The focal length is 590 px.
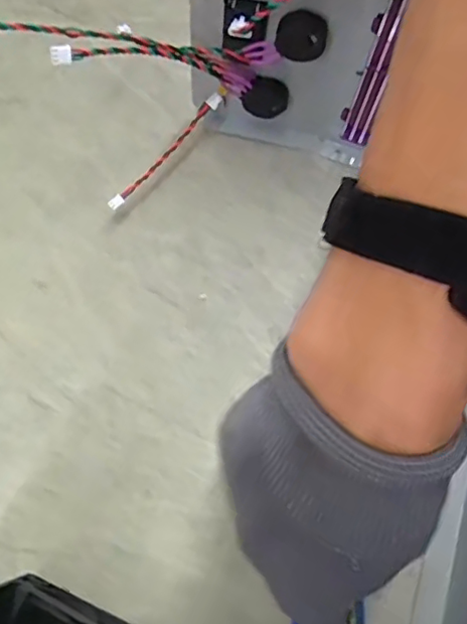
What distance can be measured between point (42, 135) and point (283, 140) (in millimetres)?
169

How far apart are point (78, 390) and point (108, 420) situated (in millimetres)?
25

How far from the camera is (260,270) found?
37.2cm

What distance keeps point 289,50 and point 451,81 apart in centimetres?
16.7

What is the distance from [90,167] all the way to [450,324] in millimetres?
286

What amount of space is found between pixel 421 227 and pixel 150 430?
21.7 cm

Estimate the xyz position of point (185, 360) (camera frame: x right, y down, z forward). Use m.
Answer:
(-0.028, 0.025, 0.355)

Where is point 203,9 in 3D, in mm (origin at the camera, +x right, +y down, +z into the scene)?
(-16, -172, 308)

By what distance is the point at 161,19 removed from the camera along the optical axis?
1.389 ft

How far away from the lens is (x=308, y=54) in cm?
30.9

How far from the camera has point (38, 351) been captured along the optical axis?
0.35 meters

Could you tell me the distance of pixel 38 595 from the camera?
27.7cm

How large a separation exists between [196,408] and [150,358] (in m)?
0.04

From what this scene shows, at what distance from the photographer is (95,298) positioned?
0.36 m

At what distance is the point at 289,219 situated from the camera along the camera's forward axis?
0.38 metres

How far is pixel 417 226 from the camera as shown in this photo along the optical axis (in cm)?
17.4

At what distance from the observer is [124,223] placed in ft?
1.24

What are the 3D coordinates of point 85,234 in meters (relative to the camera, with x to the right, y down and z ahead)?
(-0.096, -0.053, 0.376)
